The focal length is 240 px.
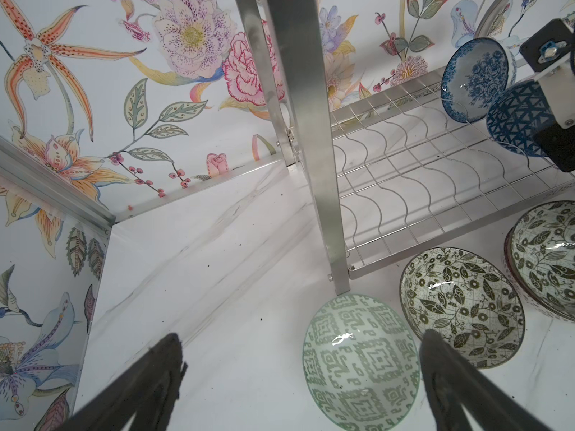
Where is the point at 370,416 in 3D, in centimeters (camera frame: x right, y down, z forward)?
(8.4, 18.8, 24.3)

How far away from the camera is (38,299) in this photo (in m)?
0.418

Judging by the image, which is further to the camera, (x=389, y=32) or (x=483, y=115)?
(x=389, y=32)

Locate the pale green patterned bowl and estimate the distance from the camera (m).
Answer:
(361, 366), 0.289 m

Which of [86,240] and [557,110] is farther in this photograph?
[86,240]

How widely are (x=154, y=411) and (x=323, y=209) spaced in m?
0.139

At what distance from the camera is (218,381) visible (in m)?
0.329

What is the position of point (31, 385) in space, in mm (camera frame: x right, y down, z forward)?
(-367, 229, 378)

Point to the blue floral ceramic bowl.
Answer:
[477, 80]

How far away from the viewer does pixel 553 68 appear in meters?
0.214

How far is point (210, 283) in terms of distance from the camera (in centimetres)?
40.5

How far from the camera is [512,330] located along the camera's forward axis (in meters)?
0.234

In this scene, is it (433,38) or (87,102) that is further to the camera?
(433,38)

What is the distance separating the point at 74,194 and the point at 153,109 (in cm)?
23.9

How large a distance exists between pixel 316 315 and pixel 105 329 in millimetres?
353

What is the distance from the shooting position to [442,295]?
300mm

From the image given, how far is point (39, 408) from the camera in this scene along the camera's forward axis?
0.377 meters

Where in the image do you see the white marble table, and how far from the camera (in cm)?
(202, 262), 43.1 cm

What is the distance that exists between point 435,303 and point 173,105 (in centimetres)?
50.3

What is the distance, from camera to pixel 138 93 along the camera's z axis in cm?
41.2

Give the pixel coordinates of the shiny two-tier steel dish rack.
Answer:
(407, 175)
